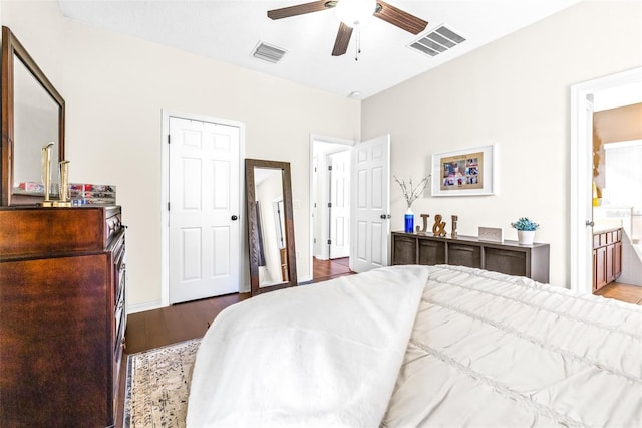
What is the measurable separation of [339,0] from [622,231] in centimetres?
463

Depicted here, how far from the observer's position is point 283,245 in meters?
3.82

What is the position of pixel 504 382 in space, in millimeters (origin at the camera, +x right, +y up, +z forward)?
(441, -405, 687)

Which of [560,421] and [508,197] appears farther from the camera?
[508,197]

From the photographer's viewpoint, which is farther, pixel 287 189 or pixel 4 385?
pixel 287 189

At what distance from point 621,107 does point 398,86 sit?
306cm

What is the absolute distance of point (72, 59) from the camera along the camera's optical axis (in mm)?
2680

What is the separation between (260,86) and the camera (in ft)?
12.2

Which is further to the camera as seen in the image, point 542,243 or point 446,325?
point 542,243

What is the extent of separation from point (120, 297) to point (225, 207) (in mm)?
1776

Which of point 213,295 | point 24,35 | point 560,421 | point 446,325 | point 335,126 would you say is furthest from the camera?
point 335,126

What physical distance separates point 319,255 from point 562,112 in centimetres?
440

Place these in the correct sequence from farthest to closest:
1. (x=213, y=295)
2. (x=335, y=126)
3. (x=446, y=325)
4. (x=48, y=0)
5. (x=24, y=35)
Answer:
1. (x=335, y=126)
2. (x=213, y=295)
3. (x=48, y=0)
4. (x=24, y=35)
5. (x=446, y=325)

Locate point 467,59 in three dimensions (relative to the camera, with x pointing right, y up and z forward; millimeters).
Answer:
(1659, 1739, 3215)

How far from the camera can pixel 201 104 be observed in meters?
3.33

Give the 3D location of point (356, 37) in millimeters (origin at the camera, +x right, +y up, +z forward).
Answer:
(355, 1757, 2842)

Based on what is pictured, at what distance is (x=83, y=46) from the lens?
107 inches

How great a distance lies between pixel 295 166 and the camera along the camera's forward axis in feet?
13.3

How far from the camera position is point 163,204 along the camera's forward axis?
3105mm

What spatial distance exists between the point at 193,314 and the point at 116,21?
9.57 feet

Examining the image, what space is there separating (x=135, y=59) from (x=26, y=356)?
9.45 feet

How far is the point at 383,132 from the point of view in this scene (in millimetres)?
4305

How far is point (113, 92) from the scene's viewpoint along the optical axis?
9.41ft
